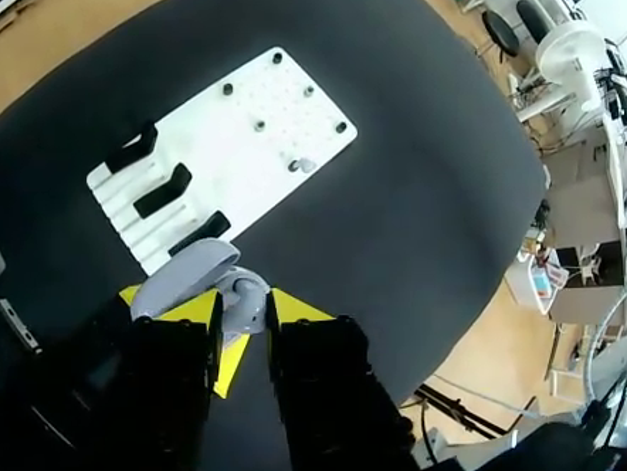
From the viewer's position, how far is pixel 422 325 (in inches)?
15.15

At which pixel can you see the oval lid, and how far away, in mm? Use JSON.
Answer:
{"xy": [183, 270], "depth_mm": 89}

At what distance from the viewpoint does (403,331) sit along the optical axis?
1.232ft

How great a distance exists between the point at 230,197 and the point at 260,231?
0.162 ft

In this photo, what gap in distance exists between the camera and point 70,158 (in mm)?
261

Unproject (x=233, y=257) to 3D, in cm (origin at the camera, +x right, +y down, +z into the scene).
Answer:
(-2.7, 0.8, 10.0)

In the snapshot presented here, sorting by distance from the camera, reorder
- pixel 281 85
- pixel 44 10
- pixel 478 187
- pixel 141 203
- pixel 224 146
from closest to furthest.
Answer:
pixel 141 203, pixel 224 146, pixel 281 85, pixel 478 187, pixel 44 10

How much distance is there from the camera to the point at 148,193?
0.264m

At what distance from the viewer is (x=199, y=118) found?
0.996 feet

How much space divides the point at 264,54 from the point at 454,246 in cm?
37.2

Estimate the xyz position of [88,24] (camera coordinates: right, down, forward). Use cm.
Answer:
(-104.1, -98.3, 85.7)

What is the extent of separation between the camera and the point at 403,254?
0.378 meters

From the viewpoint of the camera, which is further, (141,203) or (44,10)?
(44,10)

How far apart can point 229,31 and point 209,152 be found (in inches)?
7.14

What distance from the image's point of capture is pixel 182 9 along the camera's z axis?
303mm

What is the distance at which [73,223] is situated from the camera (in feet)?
0.859

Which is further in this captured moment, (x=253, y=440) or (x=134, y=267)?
(x=253, y=440)

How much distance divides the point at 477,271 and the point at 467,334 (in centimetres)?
111.9
